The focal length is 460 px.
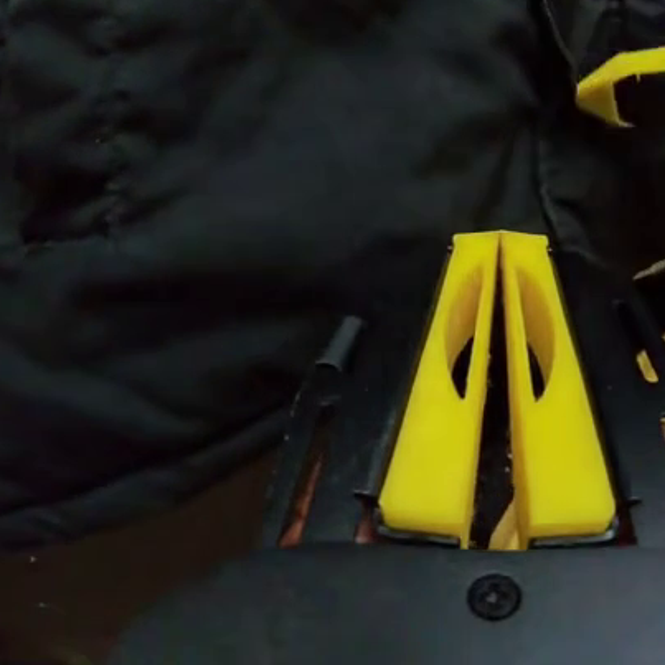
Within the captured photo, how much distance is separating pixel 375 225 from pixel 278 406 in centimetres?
8.8

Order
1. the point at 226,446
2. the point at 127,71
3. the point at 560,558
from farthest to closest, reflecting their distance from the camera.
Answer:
the point at 226,446 > the point at 127,71 > the point at 560,558

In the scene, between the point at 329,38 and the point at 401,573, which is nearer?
the point at 401,573

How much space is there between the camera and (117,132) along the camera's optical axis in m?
0.156

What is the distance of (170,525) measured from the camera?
214 millimetres

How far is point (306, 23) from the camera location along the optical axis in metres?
0.164

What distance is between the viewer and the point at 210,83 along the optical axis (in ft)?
0.527

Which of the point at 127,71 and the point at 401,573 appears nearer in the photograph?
the point at 401,573

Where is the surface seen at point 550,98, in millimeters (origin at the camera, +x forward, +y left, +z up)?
(201, -109, 122)

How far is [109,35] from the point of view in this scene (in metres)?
0.143

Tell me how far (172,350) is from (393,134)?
12.6 centimetres

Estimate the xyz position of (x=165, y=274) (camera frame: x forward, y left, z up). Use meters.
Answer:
(0.173, 0.063, 0.019)

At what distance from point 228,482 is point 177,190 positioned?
13.0 cm

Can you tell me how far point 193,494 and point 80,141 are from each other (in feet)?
0.500

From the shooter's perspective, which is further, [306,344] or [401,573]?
[306,344]

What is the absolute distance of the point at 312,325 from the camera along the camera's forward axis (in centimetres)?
19.3

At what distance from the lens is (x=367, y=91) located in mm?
178

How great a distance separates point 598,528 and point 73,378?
0.186m

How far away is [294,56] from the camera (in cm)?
16.8

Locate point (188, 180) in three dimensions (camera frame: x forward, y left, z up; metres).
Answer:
(0.168, 0.056, 0.054)

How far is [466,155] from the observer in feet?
0.630

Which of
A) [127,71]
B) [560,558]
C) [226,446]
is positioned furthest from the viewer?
[226,446]

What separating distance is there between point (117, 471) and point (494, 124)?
0.233 metres
